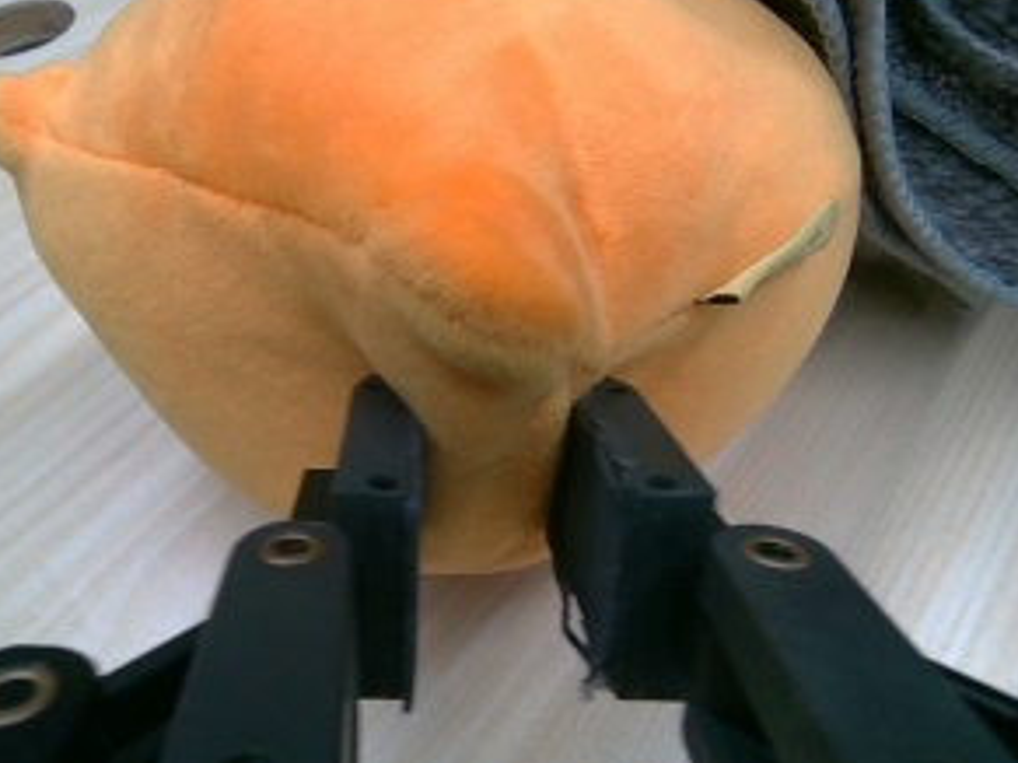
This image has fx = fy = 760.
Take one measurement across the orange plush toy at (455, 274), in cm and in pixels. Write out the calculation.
True size ≈ 12.1 cm
Edge pixels: (54, 274), (841, 274)
Size in pixels = 841 - 54 = 787 px
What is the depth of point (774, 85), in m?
0.12
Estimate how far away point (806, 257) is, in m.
0.12
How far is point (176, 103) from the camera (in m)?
0.10
